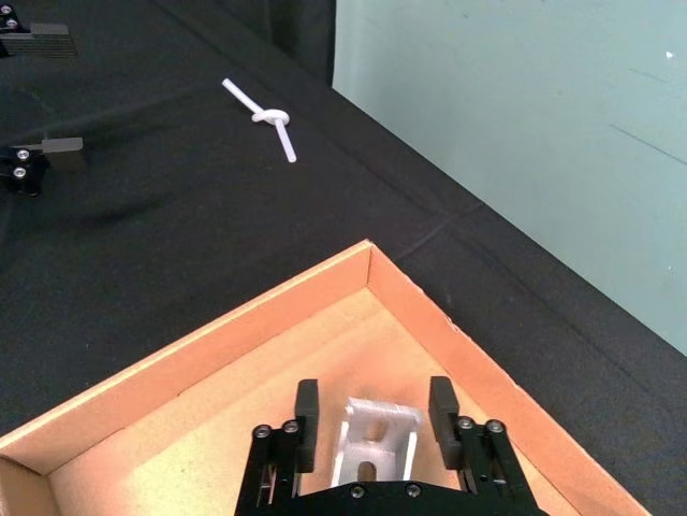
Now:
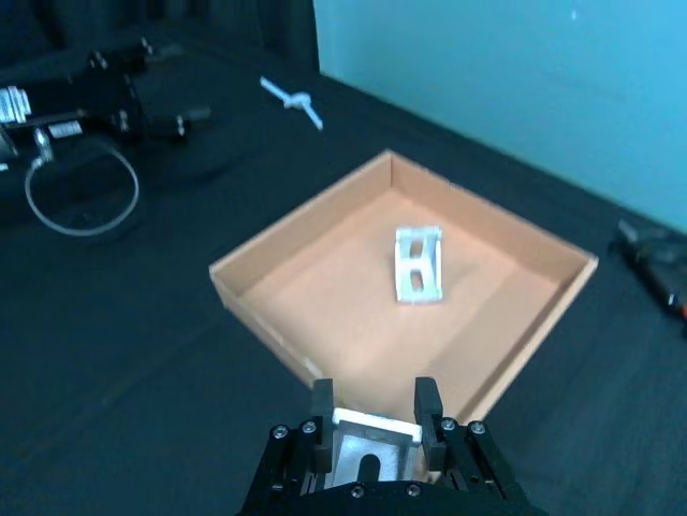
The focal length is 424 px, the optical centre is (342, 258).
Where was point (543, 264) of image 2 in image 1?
[586, 497]
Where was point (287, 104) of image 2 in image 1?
[256, 118]
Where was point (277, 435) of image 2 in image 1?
on the gripper
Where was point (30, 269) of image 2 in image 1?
out of view
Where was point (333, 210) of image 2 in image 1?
[262, 325]
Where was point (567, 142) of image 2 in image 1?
[621, 209]
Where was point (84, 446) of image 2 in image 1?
out of view
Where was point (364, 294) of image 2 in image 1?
hidden
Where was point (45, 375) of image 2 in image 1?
out of view
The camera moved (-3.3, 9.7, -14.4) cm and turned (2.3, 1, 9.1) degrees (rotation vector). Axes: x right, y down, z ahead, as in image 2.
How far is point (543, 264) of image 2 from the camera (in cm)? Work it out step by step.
Same point in image 1: (586, 497)
Lens distortion: small
Corrected for the turn = (586, 497) rotated by (-2.3, -1, -9.1) degrees = (618, 475)
Disparity in y = 475 − 264 = 211 px
Pixels from centre = 475 − 258 = 217 px
Depth = (focal length × move down − pixels from centre × move ahead) ÷ disparity = (424 × 9.7 − 217 × (-14.4)) ÷ 211 = (4112.8 − (-3124.8)) ÷ 211 = 7237.6 ÷ 211 = 34.3 cm
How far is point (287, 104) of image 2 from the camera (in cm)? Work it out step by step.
Same point in image 1: (256, 118)
Lens distortion: small
Corrected for the turn = (256, 118) rotated by (-2.3, -1, -9.1) degrees = (230, 152)
Disparity in x = 230 − 287 = -57 px
Pixels from centre = 230 − 342 = -112 px
Depth = (focal length × move right − pixels from centre × move ahead) ÷ disparity = (424 × (-3.3) − (-112) × (-14.4)) ÷ (-57) = (-1399.2 − 1612.8) ÷ (-57) = -3012 ÷ (-57) = 52.8 cm
